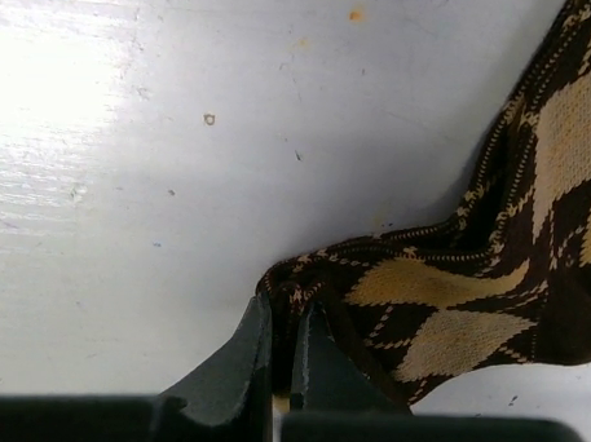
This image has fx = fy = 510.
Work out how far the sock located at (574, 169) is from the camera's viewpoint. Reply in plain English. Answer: 0.146 m from the camera.
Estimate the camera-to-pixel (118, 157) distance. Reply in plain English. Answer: Around 0.131 m.
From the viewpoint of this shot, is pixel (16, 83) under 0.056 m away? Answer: No.
